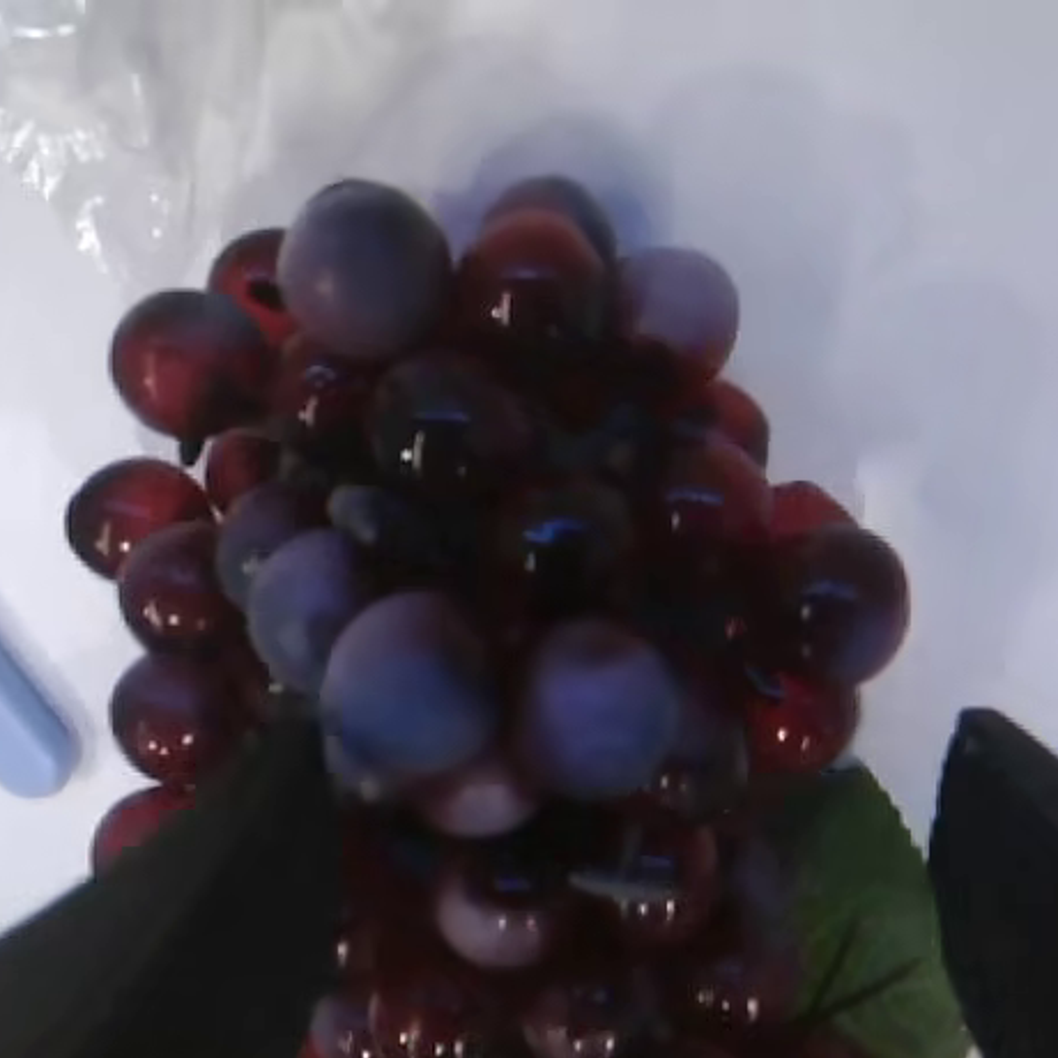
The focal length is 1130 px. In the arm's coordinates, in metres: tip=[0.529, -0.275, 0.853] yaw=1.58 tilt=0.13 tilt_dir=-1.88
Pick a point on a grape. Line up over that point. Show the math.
Grape: pixel (364, 254)
Where the gripper would land: (631, 745)
Offset right in the picture ≈ -0.032 m
Offset up in the picture ≈ 0.048 m
Picture right, in the arm's axes = (cos(yaw), sin(yaw)) = (cos(1.58), sin(1.58)) = (-0.009, 1.000)
Picture up, in the arm's axes = (-sin(yaw), cos(yaw)) = (-1.000, -0.009)
Move = offset right × picture right + offset up × picture up = -0.032 × (-0.009, 1.000) + 0.048 × (-1.000, -0.009) = (-0.048, -0.032) m
Goal = tip + move = (0.529, -0.275) + (-0.048, -0.032) = (0.481, -0.307) m
Length of the move = √((-0.048)² + (-0.032)²) = 0.058 m
Lined up to begin with (within 0.02 m)? 0.058 ≥ 0.02, so no
